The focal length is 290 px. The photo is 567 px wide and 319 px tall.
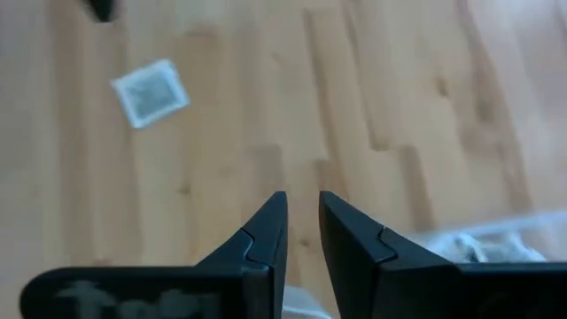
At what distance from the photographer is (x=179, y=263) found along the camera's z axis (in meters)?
0.256

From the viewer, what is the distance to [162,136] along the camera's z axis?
0.891ft

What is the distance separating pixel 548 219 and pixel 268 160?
0.271 m

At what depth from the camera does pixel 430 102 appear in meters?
0.285

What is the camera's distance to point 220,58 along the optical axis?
0.934 ft

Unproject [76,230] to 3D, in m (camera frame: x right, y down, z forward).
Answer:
(-0.184, 0.065, 0.257)

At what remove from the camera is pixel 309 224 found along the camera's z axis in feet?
0.869

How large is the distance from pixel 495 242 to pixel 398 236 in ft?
0.834

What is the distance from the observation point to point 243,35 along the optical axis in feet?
0.949

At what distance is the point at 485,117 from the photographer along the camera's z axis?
0.934ft

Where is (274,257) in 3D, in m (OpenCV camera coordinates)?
(-0.002, 0.021, 0.062)

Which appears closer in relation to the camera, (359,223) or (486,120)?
(359,223)

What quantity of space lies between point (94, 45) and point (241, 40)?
14.5 cm

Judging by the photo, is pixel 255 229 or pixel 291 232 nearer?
pixel 255 229

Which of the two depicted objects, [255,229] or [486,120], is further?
[486,120]

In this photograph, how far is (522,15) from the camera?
302 millimetres

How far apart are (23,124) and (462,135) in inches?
16.52

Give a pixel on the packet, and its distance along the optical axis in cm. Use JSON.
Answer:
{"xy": [151, 91], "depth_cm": 27.7}
